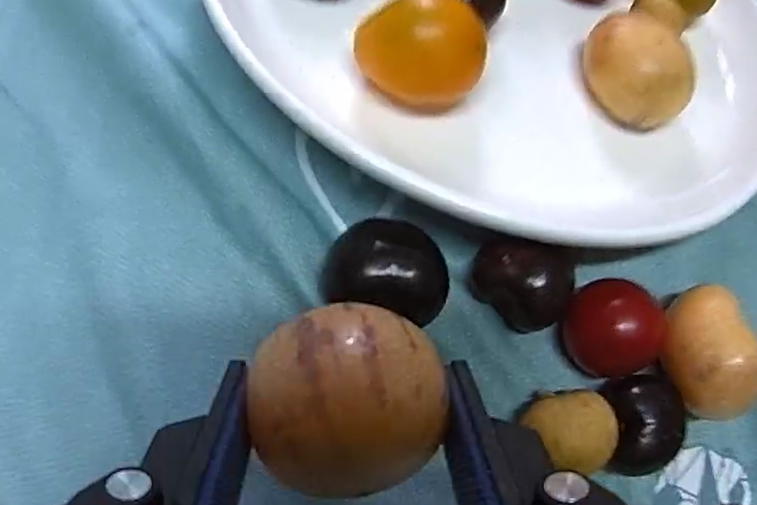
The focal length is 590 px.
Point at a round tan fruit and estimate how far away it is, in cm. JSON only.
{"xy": [347, 397], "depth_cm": 9.9}
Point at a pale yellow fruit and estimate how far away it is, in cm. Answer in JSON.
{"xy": [715, 352], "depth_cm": 14.5}
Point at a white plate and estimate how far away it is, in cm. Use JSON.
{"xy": [536, 183], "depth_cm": 19.0}
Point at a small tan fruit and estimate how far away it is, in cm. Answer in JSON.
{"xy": [571, 431], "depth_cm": 14.5}
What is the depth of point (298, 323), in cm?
11.1
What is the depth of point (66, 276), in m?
0.166
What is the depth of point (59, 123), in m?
0.187
